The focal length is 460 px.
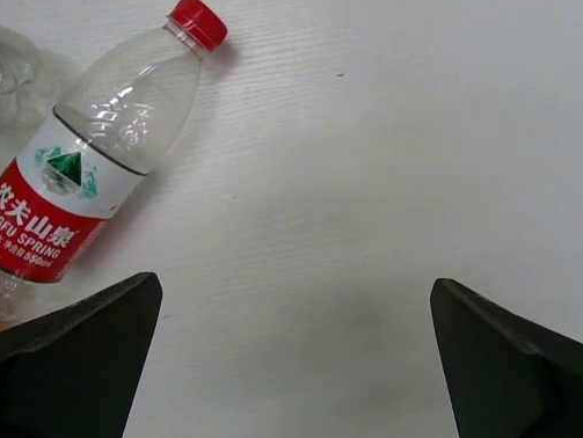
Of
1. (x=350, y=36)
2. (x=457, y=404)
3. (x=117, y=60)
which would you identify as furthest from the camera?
(x=350, y=36)

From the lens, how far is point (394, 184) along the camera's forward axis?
31.8cm

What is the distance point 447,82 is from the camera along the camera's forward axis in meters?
0.311

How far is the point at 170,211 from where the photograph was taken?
321 mm

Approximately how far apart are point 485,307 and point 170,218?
0.251m

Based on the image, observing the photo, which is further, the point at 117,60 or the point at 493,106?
the point at 493,106

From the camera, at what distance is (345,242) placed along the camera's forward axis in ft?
1.056

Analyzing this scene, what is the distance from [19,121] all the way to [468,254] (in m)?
0.312

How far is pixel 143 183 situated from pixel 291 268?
0.119 meters

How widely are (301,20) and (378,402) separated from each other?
279 mm

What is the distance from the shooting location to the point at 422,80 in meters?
0.311

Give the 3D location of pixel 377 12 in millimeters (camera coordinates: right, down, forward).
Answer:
(58, -139, 307)

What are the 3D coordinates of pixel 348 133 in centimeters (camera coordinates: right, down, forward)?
(3.9, -5.9, 31.5)

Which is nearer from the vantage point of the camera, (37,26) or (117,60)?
(117,60)

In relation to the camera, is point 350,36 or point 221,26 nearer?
point 221,26

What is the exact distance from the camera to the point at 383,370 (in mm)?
331

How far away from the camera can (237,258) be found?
32.4 centimetres

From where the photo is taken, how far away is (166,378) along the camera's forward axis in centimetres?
33.3

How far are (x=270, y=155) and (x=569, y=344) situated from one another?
25.0 cm

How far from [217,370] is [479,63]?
28.7 centimetres

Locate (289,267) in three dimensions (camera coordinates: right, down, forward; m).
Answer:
(-0.001, 0.034, 0.324)

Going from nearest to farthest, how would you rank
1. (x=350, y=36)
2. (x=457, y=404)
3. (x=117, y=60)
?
1. (x=457, y=404)
2. (x=117, y=60)
3. (x=350, y=36)

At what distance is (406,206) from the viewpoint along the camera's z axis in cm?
31.9
